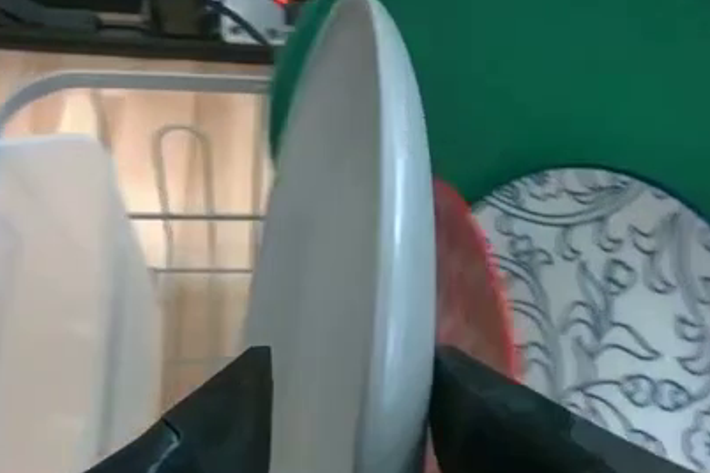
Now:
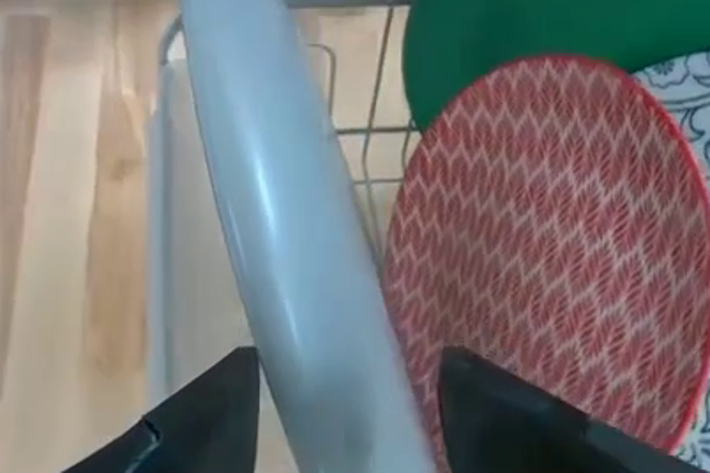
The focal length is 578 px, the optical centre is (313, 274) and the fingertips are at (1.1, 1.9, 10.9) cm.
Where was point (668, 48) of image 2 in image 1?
[543, 159]
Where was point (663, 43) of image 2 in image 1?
[538, 152]
